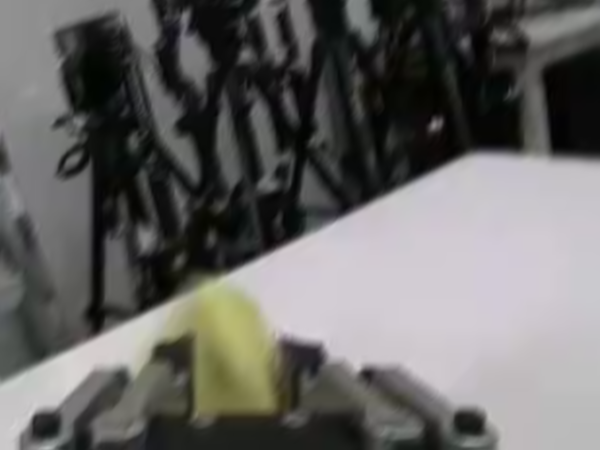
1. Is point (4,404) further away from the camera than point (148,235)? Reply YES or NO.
NO.
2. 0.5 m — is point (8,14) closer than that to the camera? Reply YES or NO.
NO.
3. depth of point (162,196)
Looks like 1.020 m.
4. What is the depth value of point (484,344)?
0.432 m from the camera.
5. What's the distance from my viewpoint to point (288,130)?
Point (288,130) sits about 1.393 m away.
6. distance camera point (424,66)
Approximately 1.517 m.
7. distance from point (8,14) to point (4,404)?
My estimate is 1.159 m.
